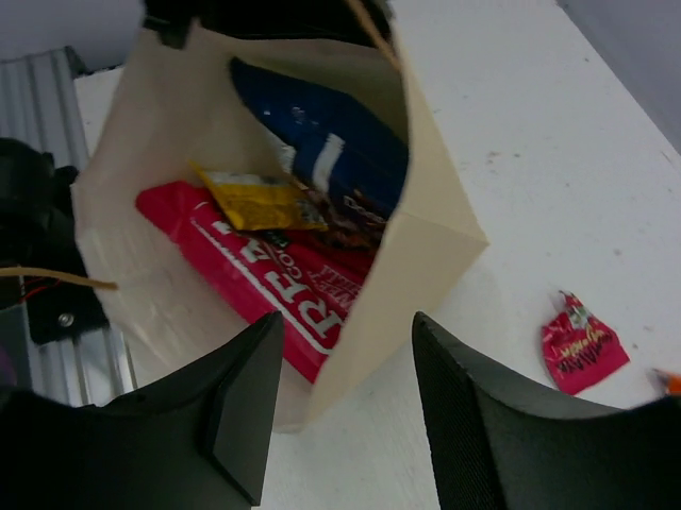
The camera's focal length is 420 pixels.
Question: Please report the distance between the lens and the slim yellow bar. Don't guess: give can't see it if it isn't shown.
Answer: 333 millimetres

